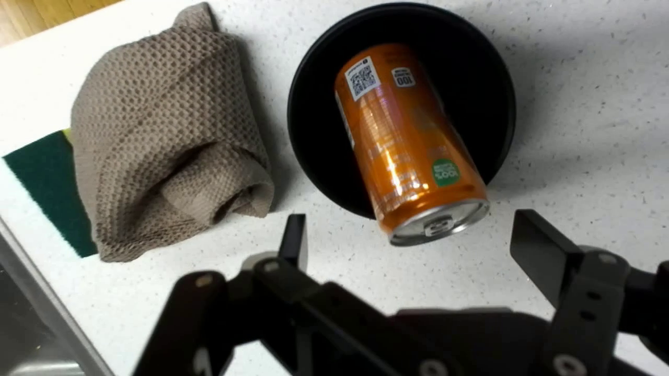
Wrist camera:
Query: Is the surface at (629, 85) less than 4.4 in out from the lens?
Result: no
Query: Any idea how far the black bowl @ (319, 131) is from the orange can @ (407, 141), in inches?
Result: 2.8 in
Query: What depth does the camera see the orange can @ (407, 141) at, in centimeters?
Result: 18.0 cm
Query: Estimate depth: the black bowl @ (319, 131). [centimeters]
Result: 23.5 cm
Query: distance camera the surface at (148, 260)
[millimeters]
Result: 373 mm
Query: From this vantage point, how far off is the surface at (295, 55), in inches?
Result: 10.2 in
